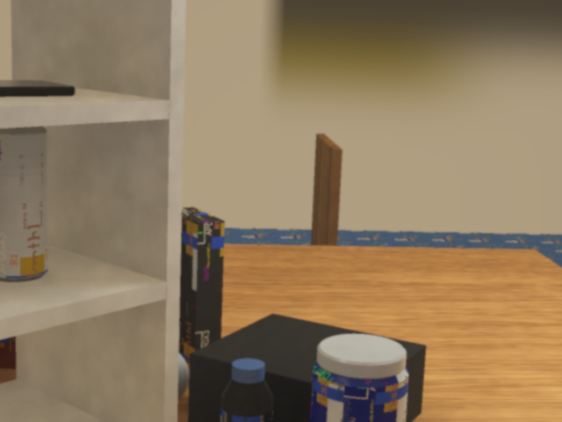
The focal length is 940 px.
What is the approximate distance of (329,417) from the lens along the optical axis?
2.583 feet

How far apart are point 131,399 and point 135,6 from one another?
366 millimetres

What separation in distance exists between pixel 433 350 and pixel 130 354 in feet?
1.566

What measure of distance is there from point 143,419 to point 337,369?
21.9 centimetres

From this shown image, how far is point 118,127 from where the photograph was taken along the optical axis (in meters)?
0.866

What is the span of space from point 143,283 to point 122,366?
0.112 metres

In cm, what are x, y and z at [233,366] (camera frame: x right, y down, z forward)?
(-4.3, 14.1, 85.8)

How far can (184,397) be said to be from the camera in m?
1.042

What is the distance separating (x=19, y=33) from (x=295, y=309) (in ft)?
1.984

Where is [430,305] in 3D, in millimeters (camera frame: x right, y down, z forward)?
(228, 144, 1424)

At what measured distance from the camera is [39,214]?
2.706 ft

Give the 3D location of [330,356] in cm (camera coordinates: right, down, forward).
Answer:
(4.2, 12.2, 78.6)

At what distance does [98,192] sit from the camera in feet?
2.945

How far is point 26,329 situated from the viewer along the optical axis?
74.4 cm

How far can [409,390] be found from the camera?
3.206ft

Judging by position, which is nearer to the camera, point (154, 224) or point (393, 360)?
point (393, 360)

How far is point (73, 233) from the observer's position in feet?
3.061

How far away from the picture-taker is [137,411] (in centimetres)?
89.7

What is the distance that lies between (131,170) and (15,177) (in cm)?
10.5
